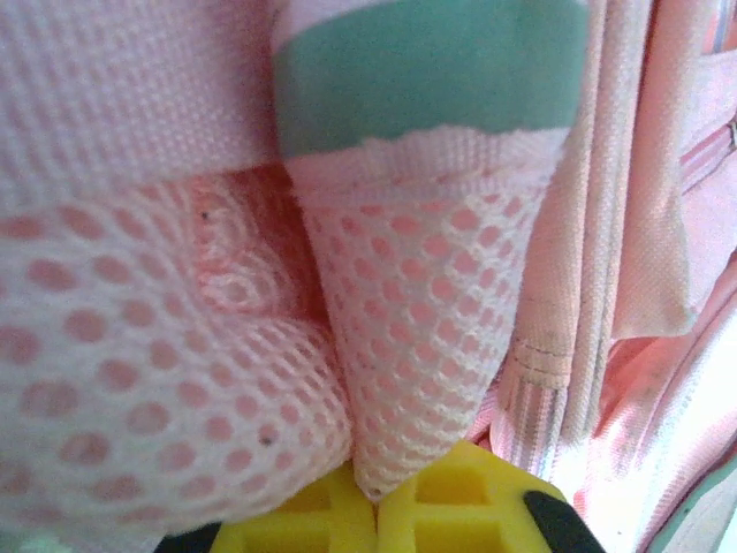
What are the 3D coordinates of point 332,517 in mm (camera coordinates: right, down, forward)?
(-5, 31, 58)

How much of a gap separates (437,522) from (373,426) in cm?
1.4

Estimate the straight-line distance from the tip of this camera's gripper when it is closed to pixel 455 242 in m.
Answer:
0.06

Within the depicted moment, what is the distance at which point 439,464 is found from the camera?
70 mm

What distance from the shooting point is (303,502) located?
6.1 cm

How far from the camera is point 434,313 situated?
0.182ft

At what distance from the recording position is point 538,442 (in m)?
0.10

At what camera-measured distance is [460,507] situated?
0.06m

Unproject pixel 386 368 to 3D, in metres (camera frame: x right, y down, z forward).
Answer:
(0.002, 0.012, 0.059)

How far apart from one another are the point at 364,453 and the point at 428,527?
0.01 meters

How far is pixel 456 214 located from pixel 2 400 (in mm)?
47

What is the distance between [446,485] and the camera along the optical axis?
0.228 ft

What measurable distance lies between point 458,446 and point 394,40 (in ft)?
0.20

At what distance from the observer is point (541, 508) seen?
5.8cm

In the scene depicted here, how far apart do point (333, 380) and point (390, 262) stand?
2.0 cm

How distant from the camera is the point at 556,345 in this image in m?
0.09

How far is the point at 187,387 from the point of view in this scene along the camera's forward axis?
0.05 meters

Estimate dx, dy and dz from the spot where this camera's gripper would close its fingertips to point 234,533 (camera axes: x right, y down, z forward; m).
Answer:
(-0.018, -0.003, -0.038)

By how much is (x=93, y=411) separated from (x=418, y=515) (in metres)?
0.04

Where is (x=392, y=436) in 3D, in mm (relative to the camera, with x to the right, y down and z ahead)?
(3, 22, 63)
